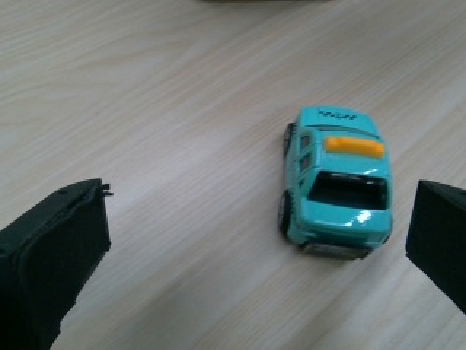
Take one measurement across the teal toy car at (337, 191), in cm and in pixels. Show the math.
Physical size ≈ 6.3 cm
Opposite edges: (332, 253), (344, 108)
Apparent size = √((344 - 332)² + (253 - 108)²) = 145 px
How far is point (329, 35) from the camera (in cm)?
20.1
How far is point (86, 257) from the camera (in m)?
0.077
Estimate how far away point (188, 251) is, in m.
0.129
